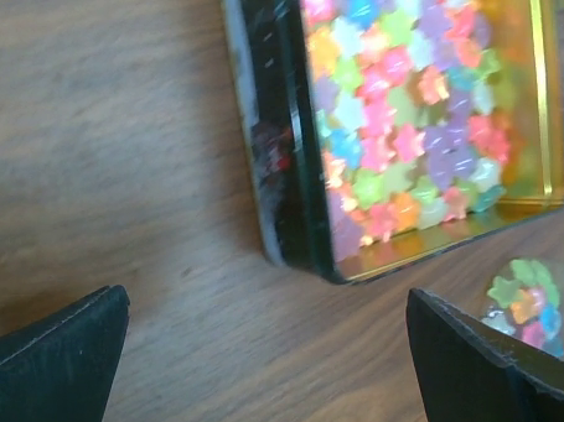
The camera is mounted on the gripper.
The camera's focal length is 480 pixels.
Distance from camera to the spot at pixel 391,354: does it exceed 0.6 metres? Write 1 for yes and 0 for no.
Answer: 0
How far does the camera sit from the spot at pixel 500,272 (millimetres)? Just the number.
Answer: 324
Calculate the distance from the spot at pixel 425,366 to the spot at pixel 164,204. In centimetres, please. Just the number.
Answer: 12.6
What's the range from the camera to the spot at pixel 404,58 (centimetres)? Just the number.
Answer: 25.7
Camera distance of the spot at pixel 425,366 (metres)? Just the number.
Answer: 0.125
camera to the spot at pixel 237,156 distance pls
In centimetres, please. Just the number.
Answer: 22.1
